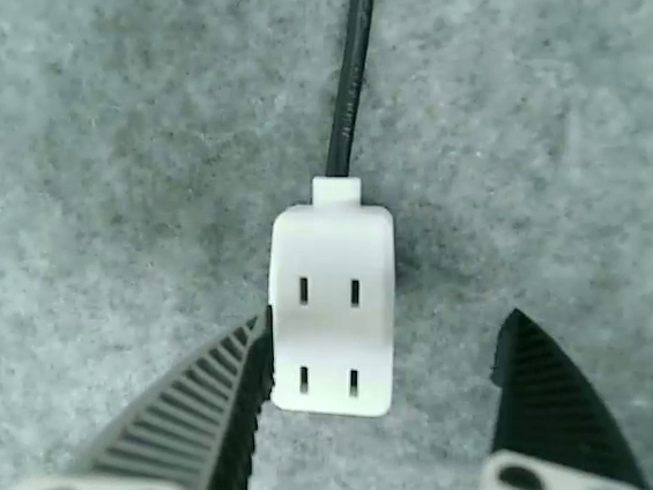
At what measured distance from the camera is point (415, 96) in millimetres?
126

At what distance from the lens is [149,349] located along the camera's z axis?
0.16 meters

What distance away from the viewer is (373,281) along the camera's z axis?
12.2cm

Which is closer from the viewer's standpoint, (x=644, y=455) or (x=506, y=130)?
(x=506, y=130)

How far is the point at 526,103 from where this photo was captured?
123 mm

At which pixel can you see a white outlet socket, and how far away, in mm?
[332, 310], 124 mm

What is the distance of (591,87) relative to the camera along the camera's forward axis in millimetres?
119

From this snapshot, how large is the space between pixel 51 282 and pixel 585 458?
5.72 inches

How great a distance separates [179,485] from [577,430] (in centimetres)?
6.1

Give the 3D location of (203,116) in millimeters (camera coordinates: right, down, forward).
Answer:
(-32, -33, 134)

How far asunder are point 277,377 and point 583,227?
84 mm

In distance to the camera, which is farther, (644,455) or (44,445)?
(44,445)

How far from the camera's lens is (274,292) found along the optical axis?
0.411 feet

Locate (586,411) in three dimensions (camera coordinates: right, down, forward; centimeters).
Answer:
(4.3, 2.8, 8.7)

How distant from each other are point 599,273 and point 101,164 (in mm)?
134

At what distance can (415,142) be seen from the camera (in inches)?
5.09

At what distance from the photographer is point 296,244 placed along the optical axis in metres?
0.12

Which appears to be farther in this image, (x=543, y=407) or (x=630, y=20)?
(x=630, y=20)
